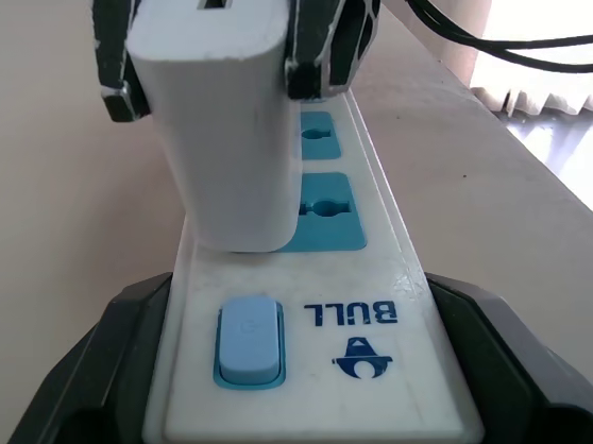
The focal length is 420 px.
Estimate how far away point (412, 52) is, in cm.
27.7
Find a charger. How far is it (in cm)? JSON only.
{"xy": [221, 129], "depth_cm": 6.3}
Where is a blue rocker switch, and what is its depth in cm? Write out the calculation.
Location: (249, 340)
Edge pixels: (249, 296), (249, 385)
Apparent size = 385 - 296 = 89 px
Physical size ≈ 1.7 cm
Depth = focal length × physical size / apparent size = 420 × 1.7 / 89 = 8.0 cm
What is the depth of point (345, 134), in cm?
13.8
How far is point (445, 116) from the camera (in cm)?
21.4
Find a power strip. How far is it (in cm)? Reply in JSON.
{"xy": [309, 351], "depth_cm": 7.8}
